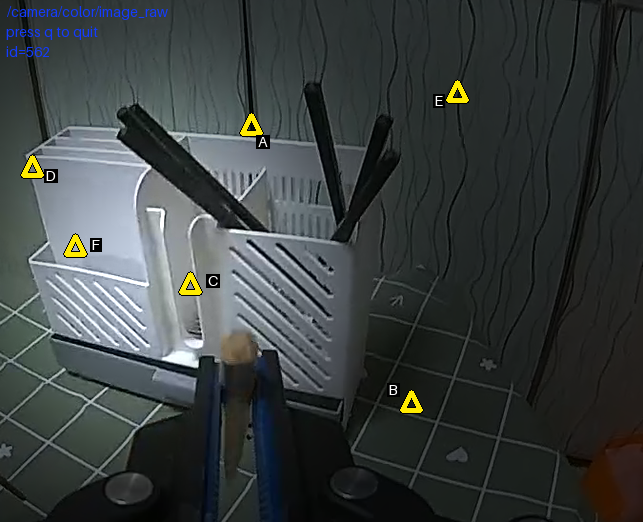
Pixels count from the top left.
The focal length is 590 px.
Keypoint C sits 375 mm from the camera.
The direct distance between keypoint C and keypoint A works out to 464 mm.
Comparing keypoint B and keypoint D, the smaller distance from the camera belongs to keypoint D.
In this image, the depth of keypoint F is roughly 394 mm.
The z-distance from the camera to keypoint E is 651 mm.
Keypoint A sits 792 mm from the camera.
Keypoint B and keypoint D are 328 mm apart.
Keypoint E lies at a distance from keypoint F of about 462 mm.
